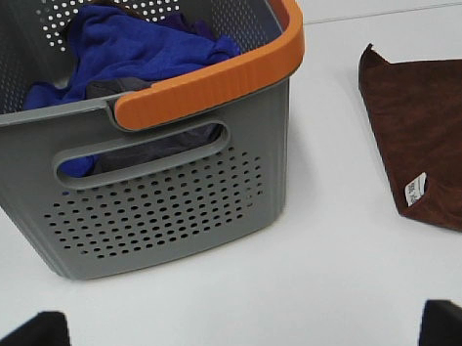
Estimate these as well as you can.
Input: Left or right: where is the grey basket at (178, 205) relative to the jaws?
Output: left
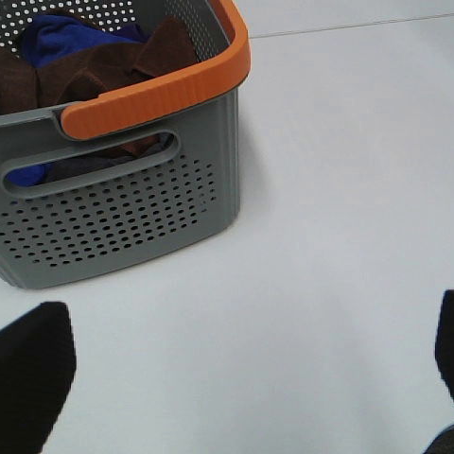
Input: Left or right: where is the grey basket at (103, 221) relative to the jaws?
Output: left
